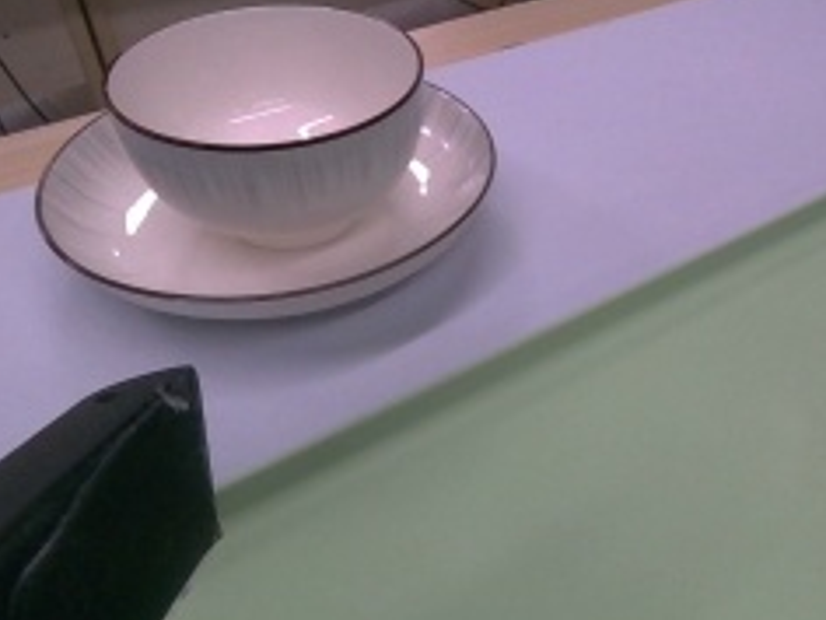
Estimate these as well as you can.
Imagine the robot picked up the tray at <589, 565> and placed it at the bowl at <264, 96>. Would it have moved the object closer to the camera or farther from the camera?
Farther
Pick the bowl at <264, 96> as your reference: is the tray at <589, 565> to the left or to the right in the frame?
Right
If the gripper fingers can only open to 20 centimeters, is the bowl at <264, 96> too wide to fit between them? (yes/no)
No
